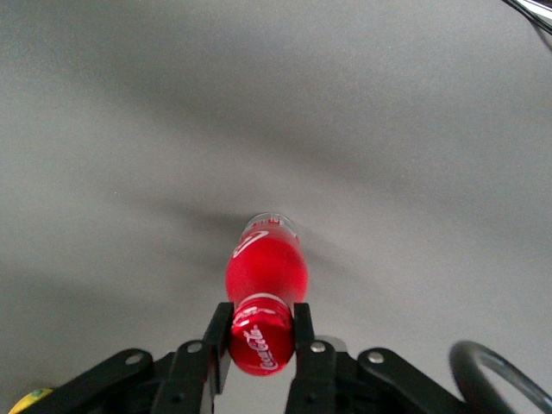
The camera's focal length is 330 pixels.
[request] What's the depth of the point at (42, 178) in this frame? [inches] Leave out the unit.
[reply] 11.6
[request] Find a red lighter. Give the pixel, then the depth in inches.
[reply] no red lighter in view
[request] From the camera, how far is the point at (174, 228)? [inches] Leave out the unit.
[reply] 12.0
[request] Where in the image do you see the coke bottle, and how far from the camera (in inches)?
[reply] (265, 274), 6.7 inches
